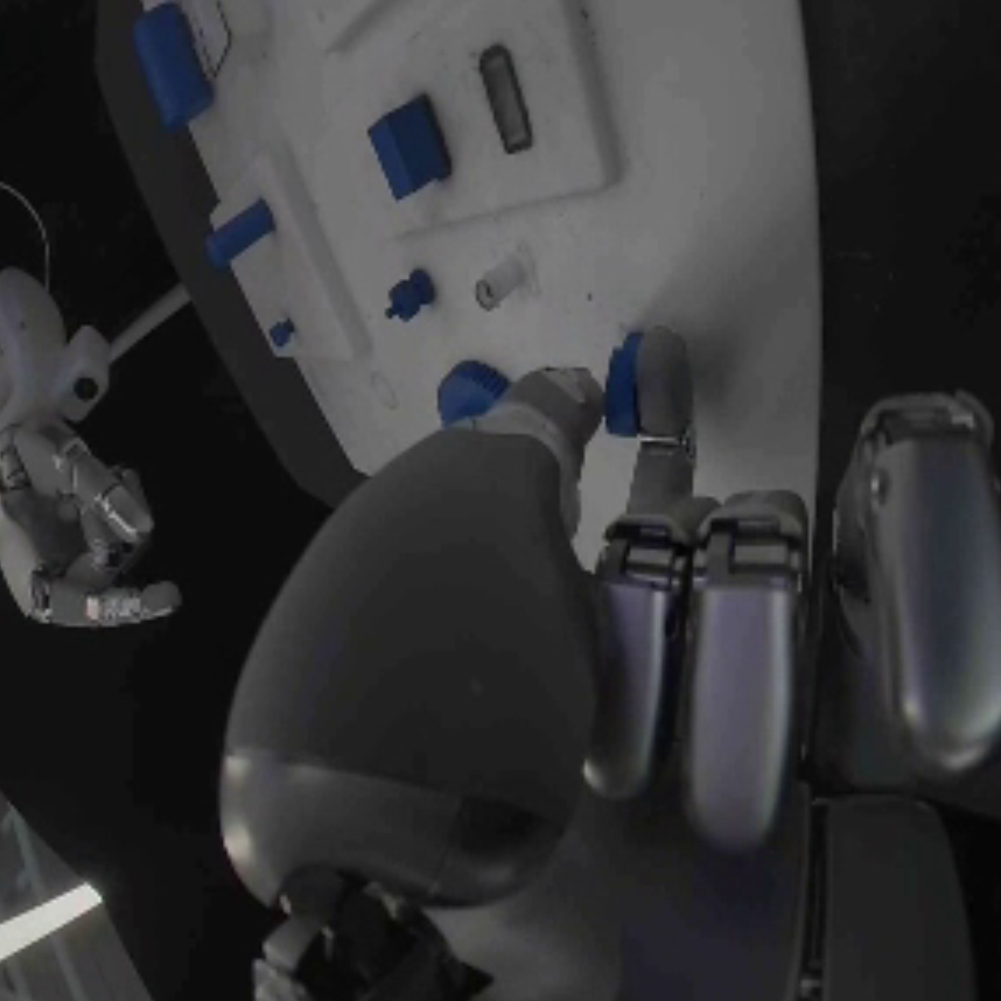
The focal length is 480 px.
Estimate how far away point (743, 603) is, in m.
0.068
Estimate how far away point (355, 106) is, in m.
0.153
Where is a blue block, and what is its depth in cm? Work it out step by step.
Location: (411, 148)
Opposite edges: (395, 110), (425, 185)
Size in pixels = sqrt((425 - 395)^2 + (185 - 110)^2) = 81 px
Real size: about 2.1 cm
Depth = focal length * real size / size in pixels = 480 * 2.1 / 81 = 12.4 cm
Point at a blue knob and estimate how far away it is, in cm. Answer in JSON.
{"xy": [414, 292], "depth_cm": 19.8}
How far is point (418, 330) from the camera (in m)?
0.232
